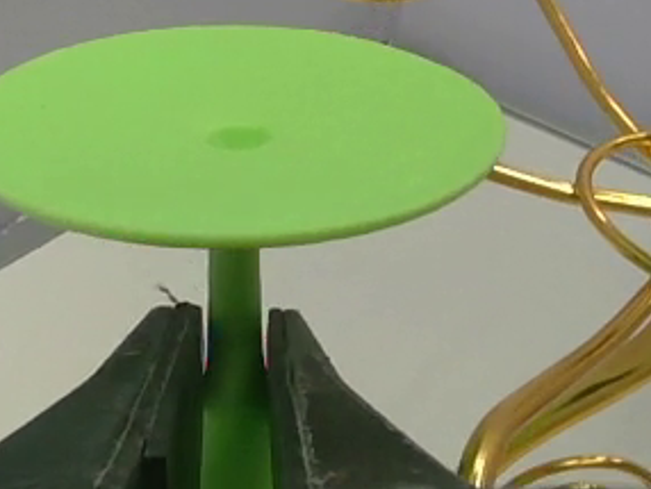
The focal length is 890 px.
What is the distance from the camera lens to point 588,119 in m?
0.863

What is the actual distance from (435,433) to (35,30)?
36.3 centimetres

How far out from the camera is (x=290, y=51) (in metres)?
0.150

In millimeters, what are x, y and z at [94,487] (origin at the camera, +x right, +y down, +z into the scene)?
(-19, 20, 74)

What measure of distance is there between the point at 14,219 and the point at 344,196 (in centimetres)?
58.4

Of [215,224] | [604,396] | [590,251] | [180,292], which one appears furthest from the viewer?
[590,251]

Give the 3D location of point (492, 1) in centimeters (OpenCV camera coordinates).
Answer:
(16.1, -23.6, 86.6)

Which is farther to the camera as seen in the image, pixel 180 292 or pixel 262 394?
pixel 180 292

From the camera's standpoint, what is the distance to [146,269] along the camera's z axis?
61.7cm

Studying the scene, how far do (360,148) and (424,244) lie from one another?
55.2 cm

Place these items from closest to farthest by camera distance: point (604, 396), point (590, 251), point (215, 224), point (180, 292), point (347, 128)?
point (215, 224), point (347, 128), point (604, 396), point (180, 292), point (590, 251)

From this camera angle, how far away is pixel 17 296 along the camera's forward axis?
58.3 centimetres

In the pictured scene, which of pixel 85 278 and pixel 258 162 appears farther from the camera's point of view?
pixel 85 278

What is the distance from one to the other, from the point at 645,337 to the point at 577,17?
27.20 inches

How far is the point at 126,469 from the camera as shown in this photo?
0.262 ft

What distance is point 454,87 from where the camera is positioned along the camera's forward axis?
0.453 ft

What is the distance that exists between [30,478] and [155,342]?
0.147 ft

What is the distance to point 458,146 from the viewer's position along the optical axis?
4.83 inches

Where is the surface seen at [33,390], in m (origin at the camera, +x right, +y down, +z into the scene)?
(-0.175, 0.087, 0.524)

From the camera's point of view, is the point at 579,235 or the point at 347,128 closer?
the point at 347,128

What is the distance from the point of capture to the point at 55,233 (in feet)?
2.120

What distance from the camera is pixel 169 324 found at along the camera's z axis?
12.9 cm

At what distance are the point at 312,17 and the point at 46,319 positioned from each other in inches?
16.11
